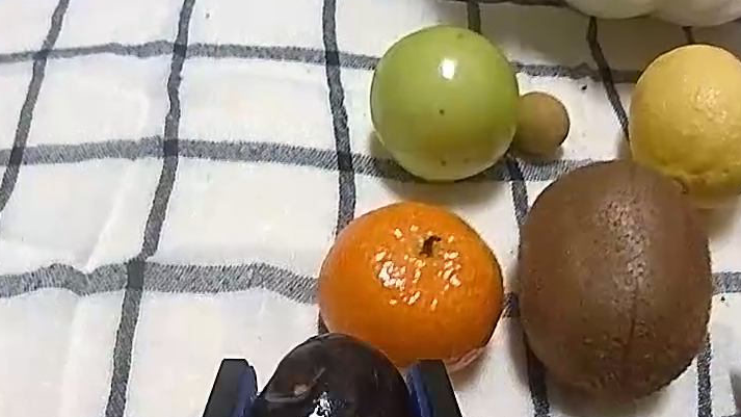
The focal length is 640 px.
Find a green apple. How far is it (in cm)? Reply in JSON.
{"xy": [444, 93], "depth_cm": 18.3}
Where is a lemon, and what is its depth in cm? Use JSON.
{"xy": [704, 126], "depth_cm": 17.9}
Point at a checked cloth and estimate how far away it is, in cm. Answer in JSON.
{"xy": [115, 163], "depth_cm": 21.0}
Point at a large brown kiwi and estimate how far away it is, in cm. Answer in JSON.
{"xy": [611, 257], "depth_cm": 14.7}
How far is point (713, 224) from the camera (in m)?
0.209
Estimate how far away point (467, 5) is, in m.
0.271
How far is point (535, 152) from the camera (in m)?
0.218
